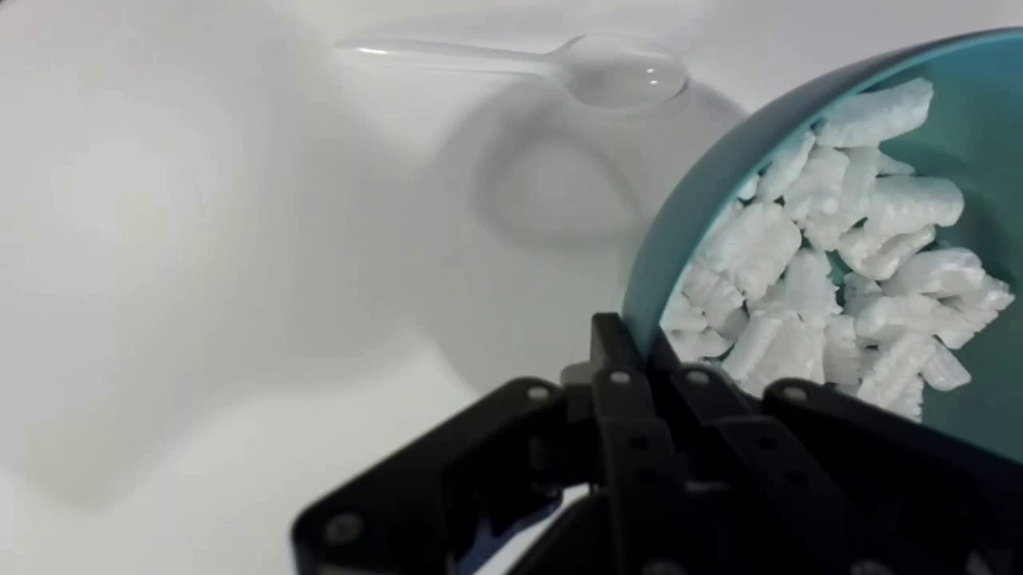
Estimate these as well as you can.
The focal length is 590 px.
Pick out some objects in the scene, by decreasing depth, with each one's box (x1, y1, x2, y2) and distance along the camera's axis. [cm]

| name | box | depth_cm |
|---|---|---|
| clear plastic spoon | [337, 34, 689, 109] | 25.1 |
| white foam packing peanut | [822, 315, 862, 388] | 21.1 |
| white foam packing peanut | [838, 225, 935, 280] | 20.7 |
| white foam packing peanut | [855, 294, 952, 342] | 20.7 |
| white foam packing peanut | [857, 331, 936, 407] | 20.7 |
| white foam packing peanut | [921, 343, 971, 391] | 20.6 |
| white foam packing peanut | [722, 312, 824, 397] | 20.5 |
| white foam packing peanut | [937, 276, 1015, 349] | 20.4 |
| white foam packing peanut | [770, 249, 842, 323] | 20.3 |
| white foam packing peanut | [668, 328, 731, 362] | 20.0 |
| white foam packing peanut | [801, 147, 881, 251] | 20.0 |
| white foam packing peanut | [864, 176, 964, 236] | 19.9 |
| white foam packing peanut | [878, 153, 915, 176] | 19.9 |
| white foam packing peanut | [882, 248, 986, 298] | 19.8 |
| white foam packing peanut | [698, 203, 802, 299] | 19.7 |
| white foam packing peanut | [681, 263, 744, 325] | 19.7 |
| white foam packing peanut | [782, 148, 850, 221] | 19.3 |
| white foam packing peanut | [817, 78, 933, 148] | 18.0 |

